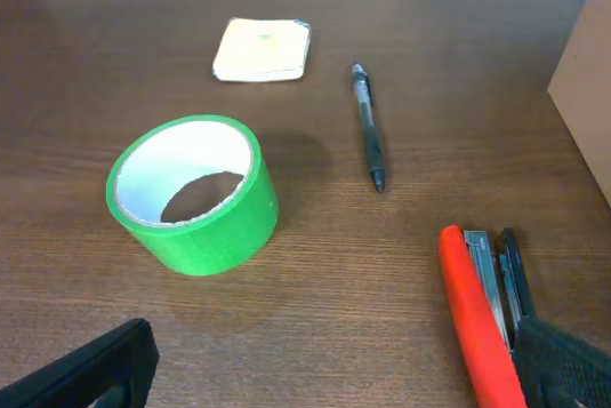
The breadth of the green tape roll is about eight centimetres.
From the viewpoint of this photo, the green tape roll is twenty-five centimetres away.
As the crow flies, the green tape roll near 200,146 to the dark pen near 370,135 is twelve centimetres.
